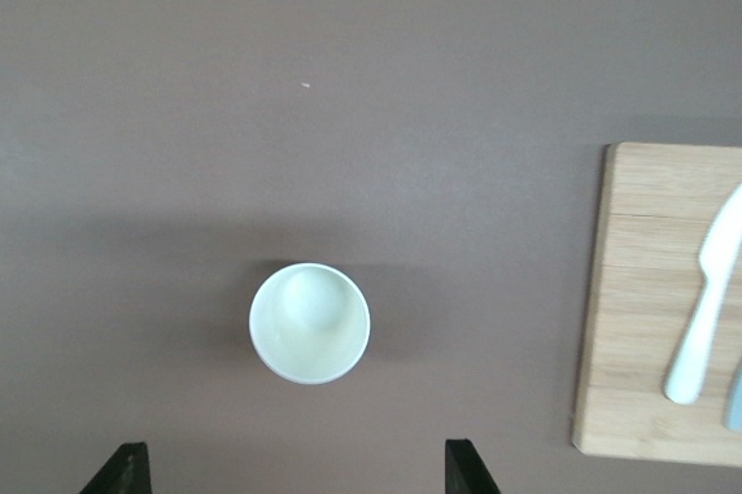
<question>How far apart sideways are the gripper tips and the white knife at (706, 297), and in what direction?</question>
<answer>right 0.289 m</answer>
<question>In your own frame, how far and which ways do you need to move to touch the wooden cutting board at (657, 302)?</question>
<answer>right 0.255 m, up 0.008 m, forward 0.205 m</answer>
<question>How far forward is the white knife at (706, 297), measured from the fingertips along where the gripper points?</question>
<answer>0.201 m</answer>
